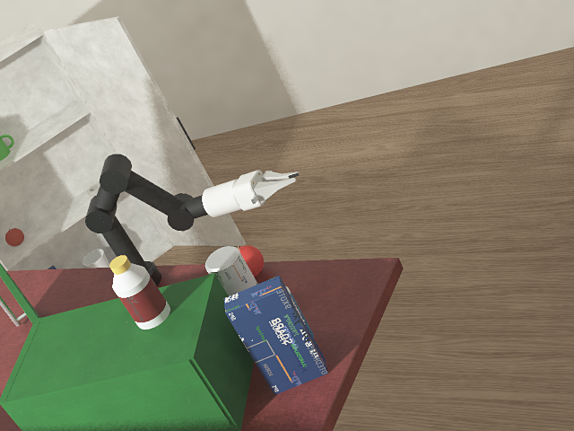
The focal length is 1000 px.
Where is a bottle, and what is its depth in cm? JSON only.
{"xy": [138, 293], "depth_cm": 153.9}
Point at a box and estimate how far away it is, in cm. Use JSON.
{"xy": [275, 335], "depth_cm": 153.2}
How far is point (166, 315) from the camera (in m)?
1.582
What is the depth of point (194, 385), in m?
1.507
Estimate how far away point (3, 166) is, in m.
3.388
